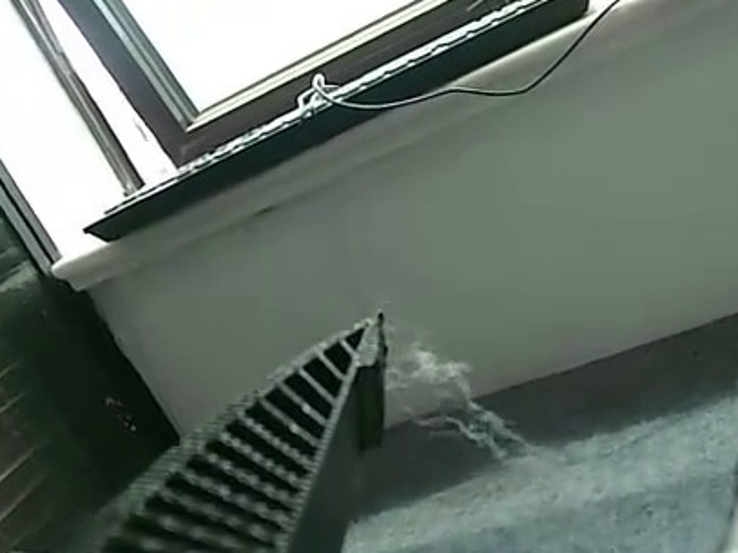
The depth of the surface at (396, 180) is 24.6 in.
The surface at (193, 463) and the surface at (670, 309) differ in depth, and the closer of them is the surface at (193, 463).
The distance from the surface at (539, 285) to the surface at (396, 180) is 5.8 in.
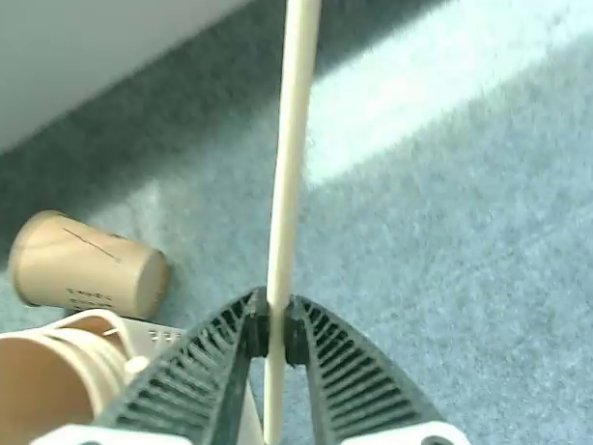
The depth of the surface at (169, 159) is 15.3 in.
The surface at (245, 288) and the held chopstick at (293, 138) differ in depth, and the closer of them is the held chopstick at (293, 138).
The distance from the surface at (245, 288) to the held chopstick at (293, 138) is 10.0 in.
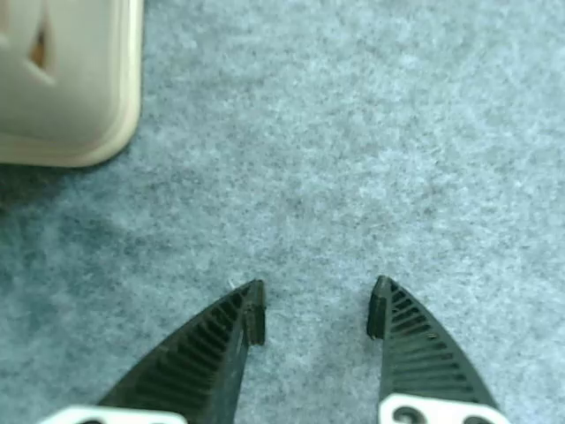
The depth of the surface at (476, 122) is 5.7 in.
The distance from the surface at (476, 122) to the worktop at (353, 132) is 1.8 in.
